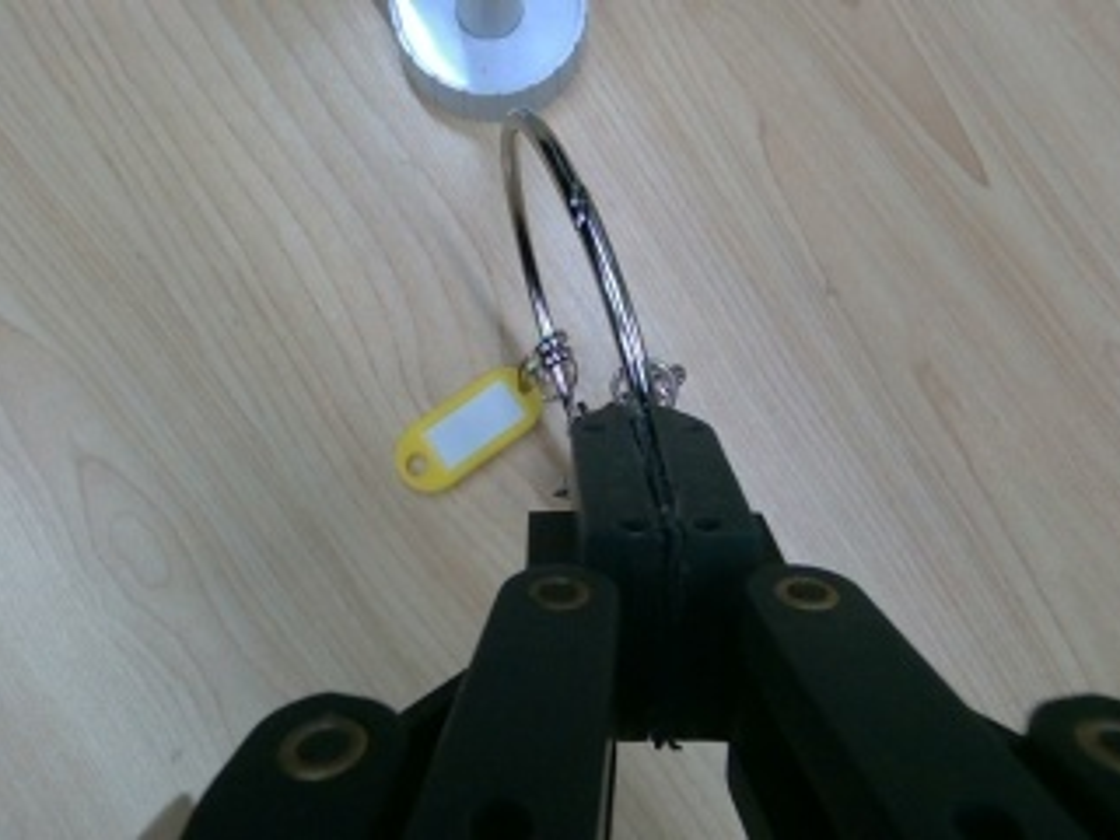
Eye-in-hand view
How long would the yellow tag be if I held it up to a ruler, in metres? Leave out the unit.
0.043
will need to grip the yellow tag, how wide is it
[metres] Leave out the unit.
0.020
